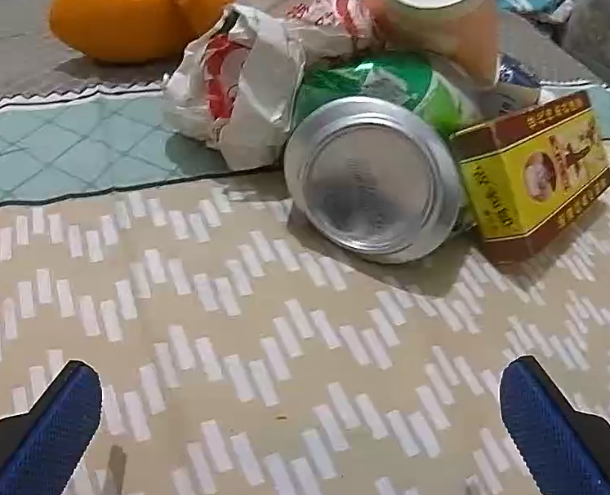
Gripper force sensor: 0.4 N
When you look at this picture and think about how far things are from the camera, which would you say is nearer, the surface at (498, 288) or the green can at (375, 165)? Answer in a sentence. The closer one is the green can at (375, 165).
How much further from the camera does the spot at (260, 67) appear to be than the surface at (181, 365)? Tell me briefly. About 3.4 centimetres.
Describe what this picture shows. A can lying on its side, a small box, a crumpled white bag and other items are grouped together on a patterned cloth, with two blue gripper fingers at the lower edges.
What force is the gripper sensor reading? The gripper force sensor reads 0.4 N.
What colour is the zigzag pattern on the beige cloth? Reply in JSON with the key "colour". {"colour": "white"}
